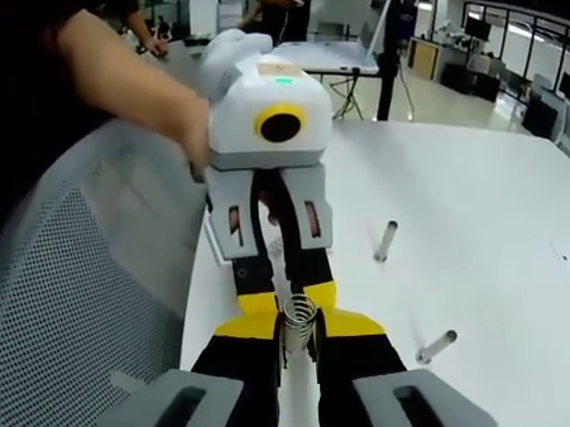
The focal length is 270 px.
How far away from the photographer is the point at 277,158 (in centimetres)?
16.1

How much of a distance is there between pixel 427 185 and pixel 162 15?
6.45 metres

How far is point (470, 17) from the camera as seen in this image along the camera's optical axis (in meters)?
2.77

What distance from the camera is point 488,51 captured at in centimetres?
363.5

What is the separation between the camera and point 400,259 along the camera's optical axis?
0.30 meters

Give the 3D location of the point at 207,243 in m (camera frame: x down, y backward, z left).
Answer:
(0.038, -0.323, 0.096)

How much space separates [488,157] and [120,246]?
2.408 feet

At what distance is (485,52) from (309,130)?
20.927 feet

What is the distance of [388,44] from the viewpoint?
1.822ft

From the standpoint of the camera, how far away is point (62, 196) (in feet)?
0.58

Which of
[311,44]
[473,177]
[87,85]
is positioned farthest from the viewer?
[311,44]

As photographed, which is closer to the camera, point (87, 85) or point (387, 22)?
point (87, 85)

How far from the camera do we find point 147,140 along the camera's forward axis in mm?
295

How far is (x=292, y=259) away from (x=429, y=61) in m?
5.51

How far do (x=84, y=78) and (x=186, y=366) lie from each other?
0.977 ft

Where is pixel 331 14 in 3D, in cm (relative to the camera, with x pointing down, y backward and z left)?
(-390.7, -416.0, -91.2)

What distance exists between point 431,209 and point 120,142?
43.5cm

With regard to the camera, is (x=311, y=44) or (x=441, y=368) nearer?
(x=441, y=368)

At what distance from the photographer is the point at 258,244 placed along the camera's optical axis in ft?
0.53

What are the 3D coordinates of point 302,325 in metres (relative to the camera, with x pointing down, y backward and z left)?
(0.049, -0.110, -0.007)

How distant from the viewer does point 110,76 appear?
0.19 metres

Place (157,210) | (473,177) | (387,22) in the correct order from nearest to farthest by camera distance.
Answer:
(157,210) → (473,177) → (387,22)

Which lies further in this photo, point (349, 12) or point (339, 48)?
point (349, 12)
